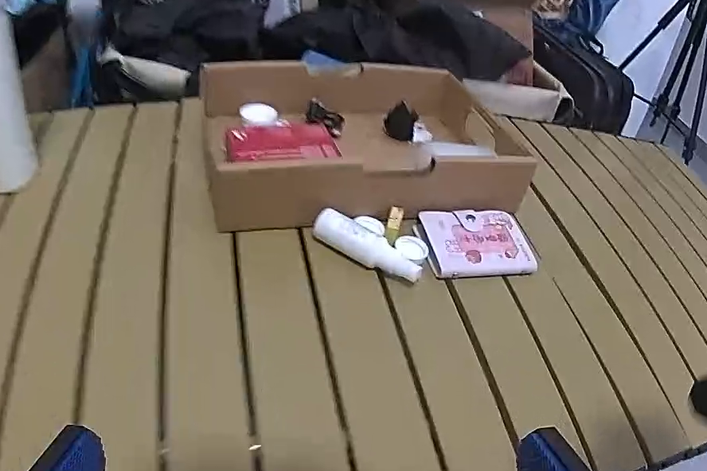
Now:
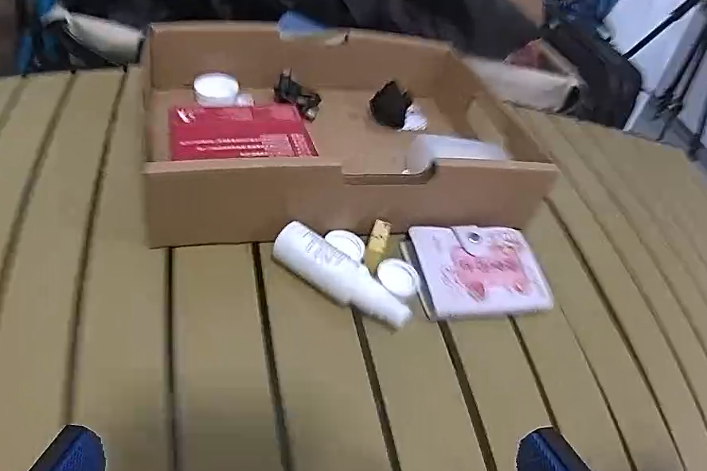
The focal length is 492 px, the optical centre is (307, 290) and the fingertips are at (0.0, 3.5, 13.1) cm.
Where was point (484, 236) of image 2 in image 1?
[479, 217]
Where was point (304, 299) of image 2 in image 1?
[340, 266]
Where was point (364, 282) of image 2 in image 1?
[385, 249]
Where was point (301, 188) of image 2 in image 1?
[332, 183]
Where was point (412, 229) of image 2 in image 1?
[421, 214]
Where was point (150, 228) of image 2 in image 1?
[217, 217]
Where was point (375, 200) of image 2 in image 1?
[390, 192]
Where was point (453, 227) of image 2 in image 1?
[453, 211]
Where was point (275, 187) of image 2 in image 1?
[313, 183]
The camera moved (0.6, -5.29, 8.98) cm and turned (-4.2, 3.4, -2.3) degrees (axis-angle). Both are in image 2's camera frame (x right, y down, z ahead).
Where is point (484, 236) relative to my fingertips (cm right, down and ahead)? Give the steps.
Same point in image 1: (479, 217)
Lens distortion: small
Corrected for the turn = (479, 217) rotated by (4.2, -3.4, 2.3) degrees = (452, 188)
Disparity in y = 188 - 236 = -48 px
Pixels from centre = 188 - 290 = -102 px
Depth = (focal length · move down - pixels from centre · move ahead) / disparity = (492 · (-5.29) - (-102) · 8.98) / (-48) = (-2602.68 - (-915.96)) / (-48) = -1686.72 / (-48) = 35.1 cm
Right of the camera ≈ 13.2 cm
Down from the camera ≈ -4.0 cm
From the fingertips = (right, down, depth) - fingertips = (13.2, -4.0, 35.1) - (0.0, 3.5, 13.1) = (13.2, -7.5, 22.0) cm
Between the fingers? no
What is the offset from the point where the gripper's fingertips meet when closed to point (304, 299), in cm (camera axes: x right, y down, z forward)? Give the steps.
Same point in image 1: (340, 266)
Lens distortion: small
Corrected for the turn = (340, 266) rotated by (4.2, -3.4, 2.3) degrees = (313, 231)
Disparity in y = 231 - 299 = -68 px
Pixels from centre = 231 - 290 = -59 px
Depth = (focal length · move down - pixels from centre · move ahead) / disparity = (492 · (-5.29) - (-59) · 8.98) / (-68) = (-2602.68 - (-529.82)) / (-68) = -2072.86 / (-68) = 30.5 cm
Right of the camera = (x - centre x) · depth / focal length = (304 - 307) · 30.5 / 492 = -0.2 cm
Down from the camera = (y - centre y) · depth / focal length = (299 - 290) · 30.5 / 492 = 0.6 cm
From the fingertips = (right, down, depth) - fingertips = (-0.2, 0.6, 30.5) - (0.0, 3.5, 13.1) = (-0.2, -2.9, 17.4) cm
Between the fingers? no
